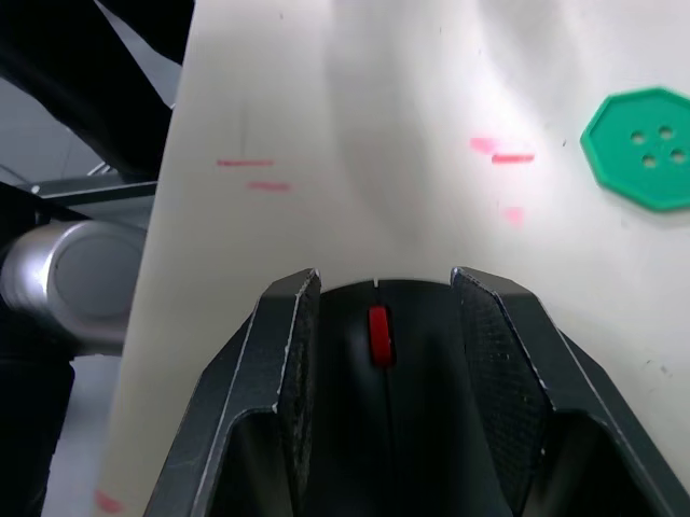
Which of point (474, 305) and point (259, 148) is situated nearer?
point (474, 305)

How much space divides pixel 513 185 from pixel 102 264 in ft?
0.875

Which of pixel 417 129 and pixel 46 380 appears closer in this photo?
pixel 417 129

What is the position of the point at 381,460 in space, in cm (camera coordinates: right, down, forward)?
(0.9, 4.5, 9.0)

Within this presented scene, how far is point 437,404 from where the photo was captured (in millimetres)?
94

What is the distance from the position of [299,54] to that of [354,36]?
0.024 meters

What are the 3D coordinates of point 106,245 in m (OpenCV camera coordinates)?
(-0.164, -0.006, 0.290)

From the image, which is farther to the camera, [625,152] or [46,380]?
[46,380]

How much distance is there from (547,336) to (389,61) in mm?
135

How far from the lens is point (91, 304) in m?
0.275

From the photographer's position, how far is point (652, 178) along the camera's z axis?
13.0 centimetres

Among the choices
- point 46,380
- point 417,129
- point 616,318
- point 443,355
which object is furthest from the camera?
point 46,380

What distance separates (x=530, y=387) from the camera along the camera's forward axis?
2.28 inches

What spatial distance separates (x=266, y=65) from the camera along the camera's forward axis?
172 mm

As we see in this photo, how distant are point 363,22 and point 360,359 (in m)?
0.142

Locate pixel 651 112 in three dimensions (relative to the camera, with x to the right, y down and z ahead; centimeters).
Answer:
(10.5, -4.8, 13.8)

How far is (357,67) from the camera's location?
16.5cm

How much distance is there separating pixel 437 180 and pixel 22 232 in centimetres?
28.4

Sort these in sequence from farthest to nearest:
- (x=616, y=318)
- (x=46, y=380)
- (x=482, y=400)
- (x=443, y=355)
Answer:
(x=46, y=380)
(x=616, y=318)
(x=443, y=355)
(x=482, y=400)

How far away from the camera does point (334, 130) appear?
0.156m

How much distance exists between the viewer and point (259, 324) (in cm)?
6.6

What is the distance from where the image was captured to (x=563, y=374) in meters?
0.057
